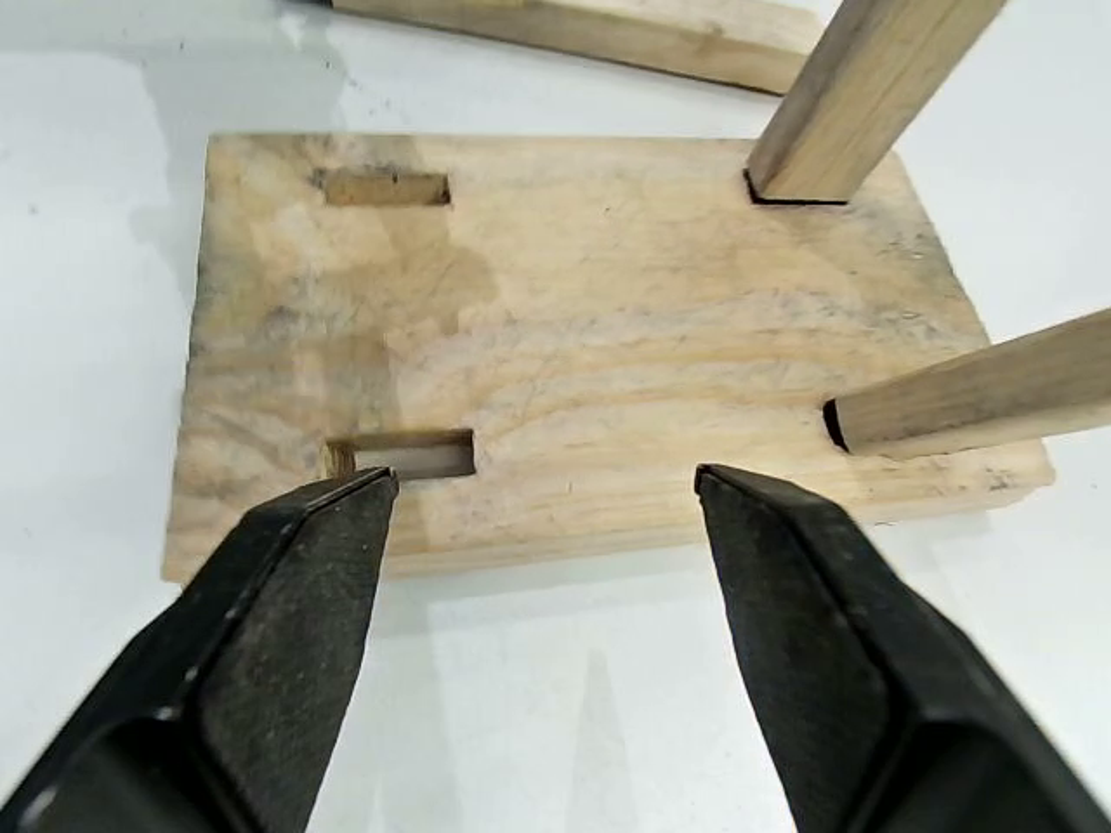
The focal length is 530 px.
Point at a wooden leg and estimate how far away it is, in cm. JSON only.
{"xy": [1032, 386], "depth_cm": 10.5}
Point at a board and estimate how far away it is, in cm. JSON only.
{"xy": [754, 44], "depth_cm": 21.6}
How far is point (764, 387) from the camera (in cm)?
15.1
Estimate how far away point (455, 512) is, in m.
0.125
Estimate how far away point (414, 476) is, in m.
0.130
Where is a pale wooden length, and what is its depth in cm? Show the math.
Pixel: (631, 325)
Opposite edges: (192, 358), (985, 340)
Size in the image = √((985 - 192)² + (358 - 340)²) = 793 px
True size ≈ 23.2 cm
Distance = focal length × true size / size in the image = 530 × 23.2 / 793 = 15.5 cm
